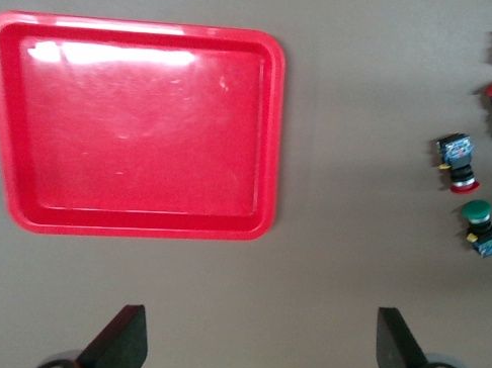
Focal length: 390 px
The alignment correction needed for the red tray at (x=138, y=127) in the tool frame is 179mm left and 102mm up.
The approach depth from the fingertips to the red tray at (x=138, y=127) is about 344mm.
